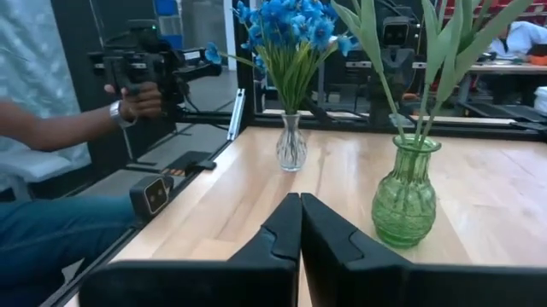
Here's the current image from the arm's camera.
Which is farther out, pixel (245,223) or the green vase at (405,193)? pixel (245,223)
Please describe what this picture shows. A dark gripper extends over a light wooden table holding two glass vases with plants, while a person's arm holds a dark device at the left in a workshop-like room.
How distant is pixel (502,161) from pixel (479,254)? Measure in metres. 0.323
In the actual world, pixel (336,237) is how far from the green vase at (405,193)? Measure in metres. 0.278
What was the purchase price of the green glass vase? The photo cannot show that.
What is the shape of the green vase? It has a rounded body that narrows to a neck below a flared rim.
